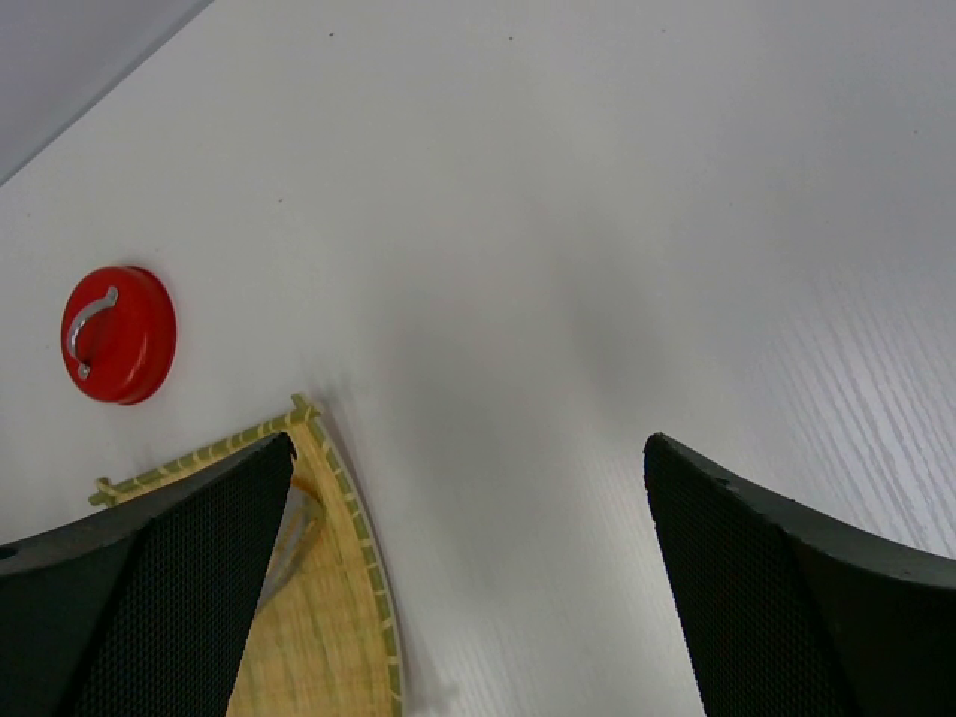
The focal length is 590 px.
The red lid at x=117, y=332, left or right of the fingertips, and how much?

left 265mm

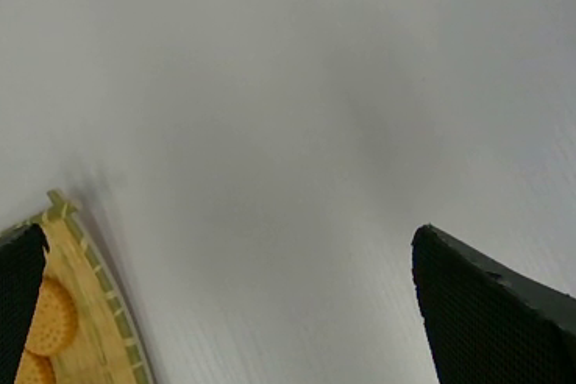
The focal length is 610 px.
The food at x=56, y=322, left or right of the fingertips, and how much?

left 108mm

